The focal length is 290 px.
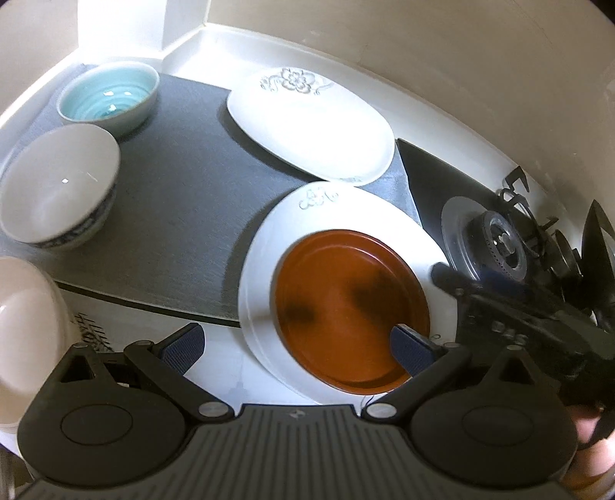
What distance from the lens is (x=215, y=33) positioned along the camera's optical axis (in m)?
0.347

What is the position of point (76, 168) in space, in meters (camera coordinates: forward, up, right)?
(0.181, 0.076, -0.194)

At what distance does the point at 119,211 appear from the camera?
21.7cm

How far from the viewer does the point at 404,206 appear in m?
0.328

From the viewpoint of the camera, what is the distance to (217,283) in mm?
222

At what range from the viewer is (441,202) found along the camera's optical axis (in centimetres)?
38.6

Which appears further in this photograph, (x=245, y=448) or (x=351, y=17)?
(x=351, y=17)

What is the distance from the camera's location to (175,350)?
10.3 centimetres

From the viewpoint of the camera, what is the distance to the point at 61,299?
0.433 feet

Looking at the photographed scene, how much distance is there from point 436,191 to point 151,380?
431 millimetres

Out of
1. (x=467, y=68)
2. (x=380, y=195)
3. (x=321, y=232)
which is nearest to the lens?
(x=321, y=232)

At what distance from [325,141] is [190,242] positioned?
215 millimetres

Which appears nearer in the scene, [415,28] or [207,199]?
[207,199]

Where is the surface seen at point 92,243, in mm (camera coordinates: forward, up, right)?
(196, 12, -178)

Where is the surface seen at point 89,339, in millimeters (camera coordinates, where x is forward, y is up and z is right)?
(165, -61, -158)

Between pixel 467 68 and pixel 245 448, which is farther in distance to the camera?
pixel 467 68

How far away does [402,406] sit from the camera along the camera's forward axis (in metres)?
0.061

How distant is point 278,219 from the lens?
23.7 centimetres

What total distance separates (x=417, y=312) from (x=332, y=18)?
0.440m

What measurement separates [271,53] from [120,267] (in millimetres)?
403

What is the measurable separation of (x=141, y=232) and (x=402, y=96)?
1.536 feet

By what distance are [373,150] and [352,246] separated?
0.160 metres

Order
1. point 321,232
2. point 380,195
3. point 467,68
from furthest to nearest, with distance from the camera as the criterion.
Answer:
point 467,68 > point 380,195 > point 321,232
